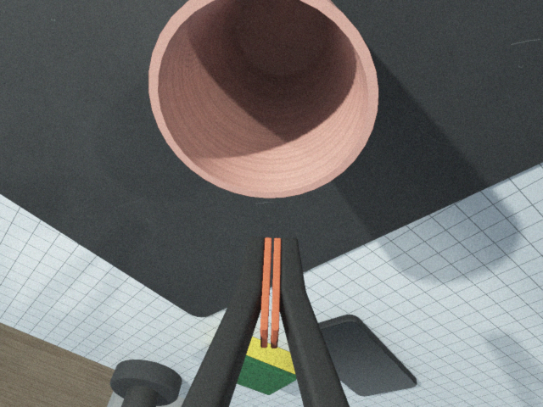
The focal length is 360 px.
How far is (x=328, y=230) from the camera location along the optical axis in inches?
11.07

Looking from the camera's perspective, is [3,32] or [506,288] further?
[506,288]

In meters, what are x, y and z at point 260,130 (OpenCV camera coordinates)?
(-0.005, -0.034, 0.167)

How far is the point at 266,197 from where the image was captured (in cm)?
14.2

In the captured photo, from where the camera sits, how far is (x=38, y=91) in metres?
0.227

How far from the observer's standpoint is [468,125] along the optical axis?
8.48 inches

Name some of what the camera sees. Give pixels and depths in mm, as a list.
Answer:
- phone [363,358]: 391 mm
- cup [263,93]: 187 mm
- sponge [266,368]: 382 mm

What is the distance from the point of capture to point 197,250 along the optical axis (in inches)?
12.25

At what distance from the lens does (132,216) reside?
0.292m

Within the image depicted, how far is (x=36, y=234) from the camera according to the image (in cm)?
32.1

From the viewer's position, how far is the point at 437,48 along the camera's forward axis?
7.46 inches

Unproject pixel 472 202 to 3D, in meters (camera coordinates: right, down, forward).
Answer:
(0.141, -0.001, 0.254)

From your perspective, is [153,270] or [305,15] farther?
[153,270]

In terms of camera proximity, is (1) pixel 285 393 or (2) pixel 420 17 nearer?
(2) pixel 420 17

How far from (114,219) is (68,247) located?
0.070 meters

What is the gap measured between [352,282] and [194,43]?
25.0cm

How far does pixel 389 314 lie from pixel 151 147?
26.3 centimetres

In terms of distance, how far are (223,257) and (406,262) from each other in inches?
6.07
